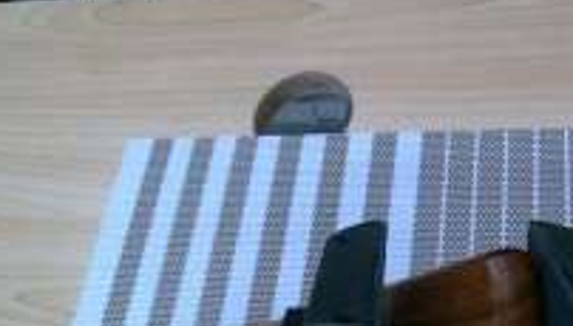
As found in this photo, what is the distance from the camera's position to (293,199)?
0.28 meters

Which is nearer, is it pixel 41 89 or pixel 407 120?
pixel 407 120

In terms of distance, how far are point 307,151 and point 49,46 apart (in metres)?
0.18

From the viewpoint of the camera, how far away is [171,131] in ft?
1.07

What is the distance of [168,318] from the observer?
27.3 centimetres

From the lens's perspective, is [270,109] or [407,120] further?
[270,109]

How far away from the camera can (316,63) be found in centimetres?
31.6

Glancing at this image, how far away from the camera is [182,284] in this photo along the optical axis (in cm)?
27.9

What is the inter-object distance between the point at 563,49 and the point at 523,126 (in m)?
0.04

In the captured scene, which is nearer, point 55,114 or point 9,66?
point 55,114

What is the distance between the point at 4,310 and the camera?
307mm

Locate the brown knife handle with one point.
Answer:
(472, 299)

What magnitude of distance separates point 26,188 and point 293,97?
14.3cm

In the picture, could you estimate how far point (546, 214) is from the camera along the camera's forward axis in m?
0.23

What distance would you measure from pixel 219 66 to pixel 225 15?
3.5 cm

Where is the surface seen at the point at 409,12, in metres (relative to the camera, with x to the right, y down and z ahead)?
(0.063, -0.075, 0.312)

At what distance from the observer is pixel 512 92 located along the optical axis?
0.884ft

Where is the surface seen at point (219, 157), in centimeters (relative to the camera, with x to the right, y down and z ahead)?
(-3.0, -0.2, 30.7)
